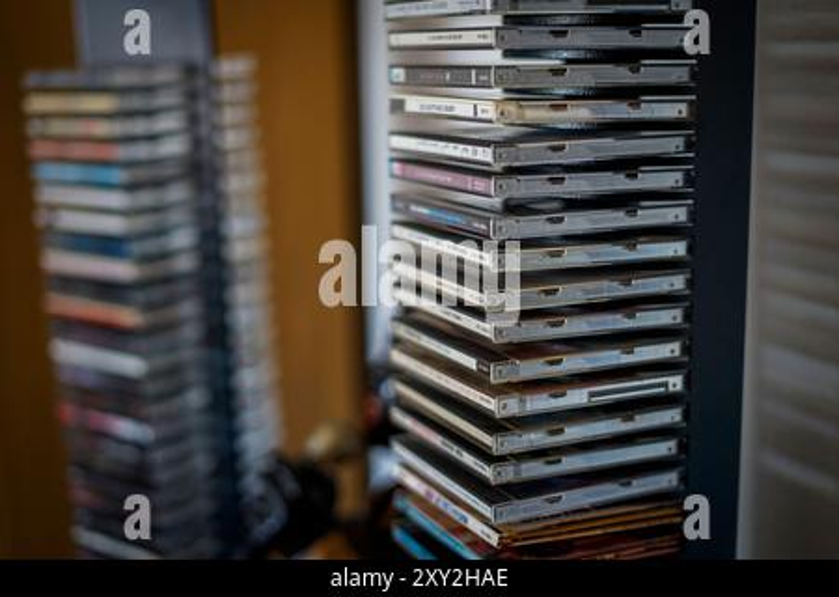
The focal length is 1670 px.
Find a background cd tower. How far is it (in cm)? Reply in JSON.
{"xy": [159, 299], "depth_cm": 118.2}
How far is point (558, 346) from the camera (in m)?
0.872
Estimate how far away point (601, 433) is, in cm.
87.4
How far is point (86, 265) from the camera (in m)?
1.176
